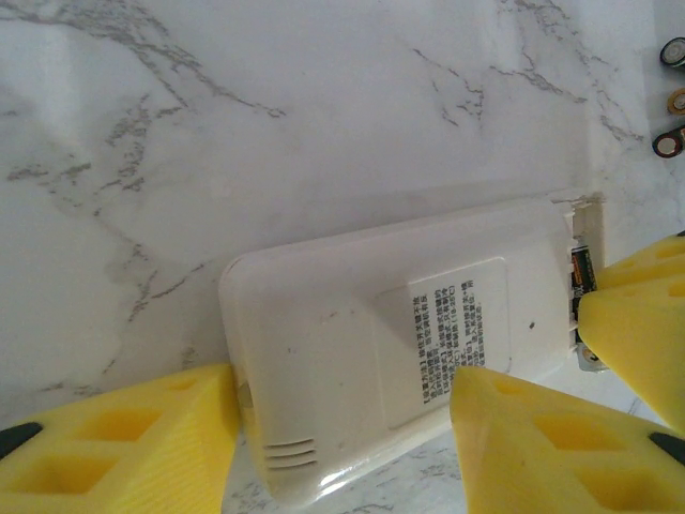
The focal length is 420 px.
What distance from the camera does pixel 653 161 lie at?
0.17 metres

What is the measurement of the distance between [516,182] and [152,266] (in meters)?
0.11

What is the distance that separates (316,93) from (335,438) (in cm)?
7.6

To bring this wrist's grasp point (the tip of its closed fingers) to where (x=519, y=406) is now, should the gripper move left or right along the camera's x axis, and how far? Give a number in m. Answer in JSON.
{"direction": "right", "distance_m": 0.030}

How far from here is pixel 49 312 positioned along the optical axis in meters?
0.08

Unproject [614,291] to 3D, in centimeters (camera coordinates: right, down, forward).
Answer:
(7.8, 1.0, 11.9)

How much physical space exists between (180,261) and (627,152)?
0.545 ft

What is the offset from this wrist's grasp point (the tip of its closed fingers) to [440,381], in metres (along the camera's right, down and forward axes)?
(0.022, 0.000, 0.003)

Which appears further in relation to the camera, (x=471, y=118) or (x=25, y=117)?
(x=471, y=118)

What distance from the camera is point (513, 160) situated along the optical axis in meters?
0.13

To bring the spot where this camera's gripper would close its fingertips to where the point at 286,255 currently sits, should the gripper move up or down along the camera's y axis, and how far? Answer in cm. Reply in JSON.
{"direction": "up", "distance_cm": 3.0}

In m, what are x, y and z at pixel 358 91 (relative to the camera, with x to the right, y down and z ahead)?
(0.004, -0.040, 0.102)

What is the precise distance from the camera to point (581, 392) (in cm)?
15.8

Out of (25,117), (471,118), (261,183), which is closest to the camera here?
(25,117)

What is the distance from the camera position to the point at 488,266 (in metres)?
0.10

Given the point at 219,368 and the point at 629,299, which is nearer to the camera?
the point at 219,368

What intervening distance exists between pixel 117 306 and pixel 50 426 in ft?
0.08

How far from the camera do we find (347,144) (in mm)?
102

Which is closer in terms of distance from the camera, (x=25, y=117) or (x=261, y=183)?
(x=25, y=117)

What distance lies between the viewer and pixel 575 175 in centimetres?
14.5

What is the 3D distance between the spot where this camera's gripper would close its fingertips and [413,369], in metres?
0.02

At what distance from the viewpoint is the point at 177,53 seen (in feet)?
0.27

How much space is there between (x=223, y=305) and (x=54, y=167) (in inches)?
1.55

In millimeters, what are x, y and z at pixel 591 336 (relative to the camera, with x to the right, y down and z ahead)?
(74, 24, 122)

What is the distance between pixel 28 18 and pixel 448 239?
9.0cm

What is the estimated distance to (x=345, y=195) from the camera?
0.10m

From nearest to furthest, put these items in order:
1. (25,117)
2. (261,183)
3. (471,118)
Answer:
(25,117)
(261,183)
(471,118)
